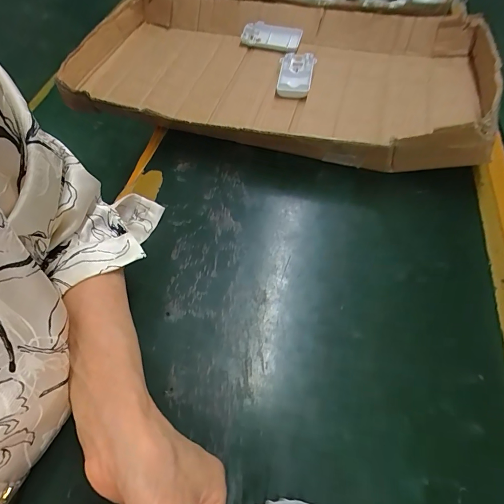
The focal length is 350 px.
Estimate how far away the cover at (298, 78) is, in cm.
50.2
